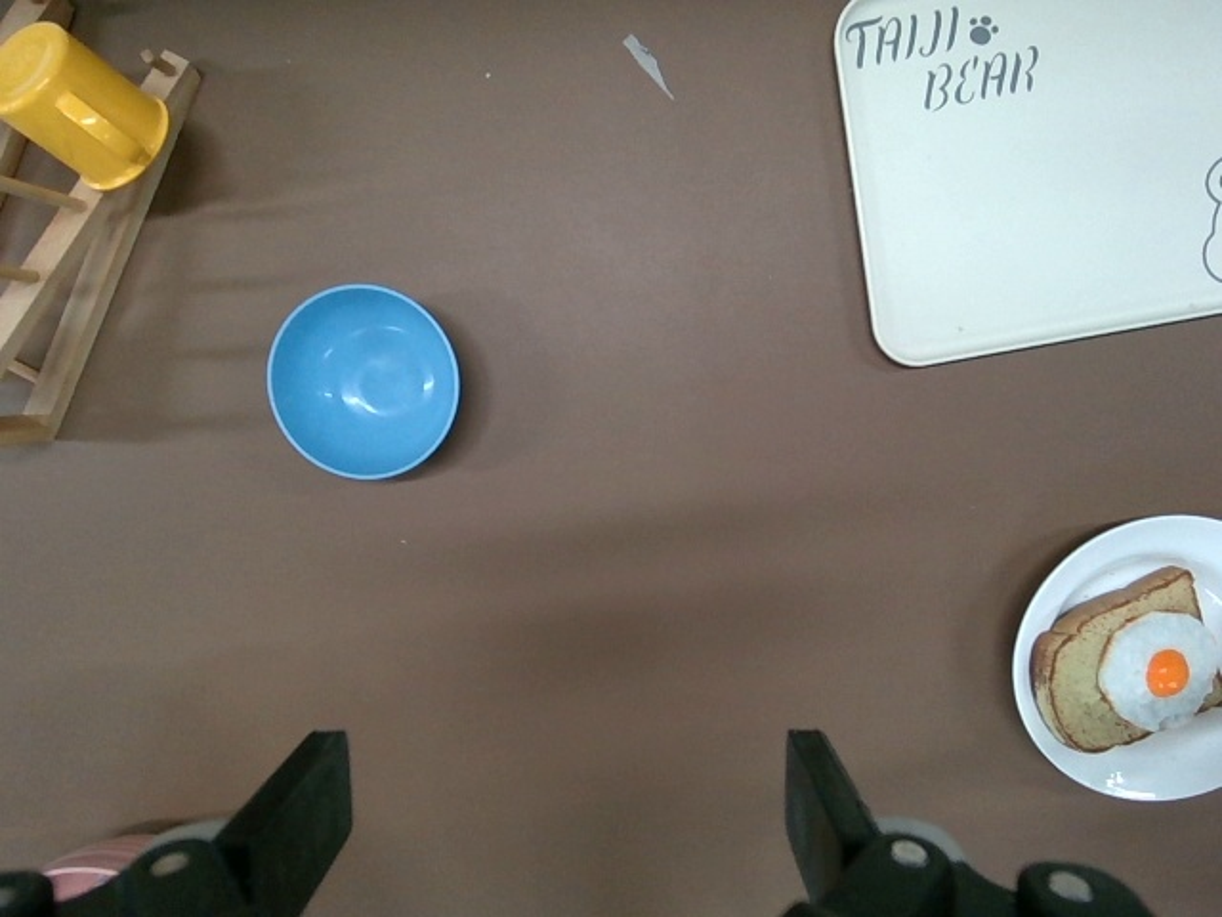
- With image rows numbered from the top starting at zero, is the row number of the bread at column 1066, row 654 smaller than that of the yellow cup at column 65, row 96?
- No.
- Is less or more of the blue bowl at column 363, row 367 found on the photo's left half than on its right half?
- More.
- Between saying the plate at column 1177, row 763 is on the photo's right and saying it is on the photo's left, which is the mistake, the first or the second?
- The second.
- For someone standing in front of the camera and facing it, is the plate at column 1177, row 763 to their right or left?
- Left.
